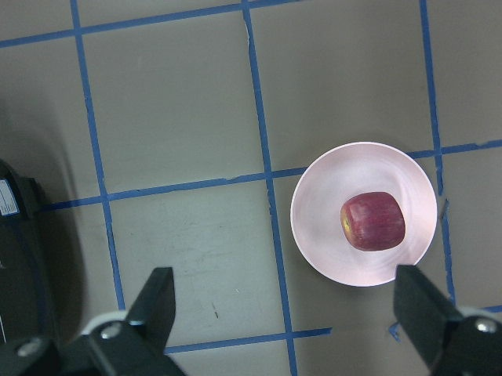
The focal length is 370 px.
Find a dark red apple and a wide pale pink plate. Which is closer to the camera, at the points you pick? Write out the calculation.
Dark red apple: pixel (374, 222), depth ≈ 44.3 cm
Wide pale pink plate: pixel (325, 236), depth ≈ 51.8 cm
Compare the depths: 44.3 < 51.8
Closer: dark red apple
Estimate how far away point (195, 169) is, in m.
0.523
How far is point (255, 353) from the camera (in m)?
0.539
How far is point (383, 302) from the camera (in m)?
0.530
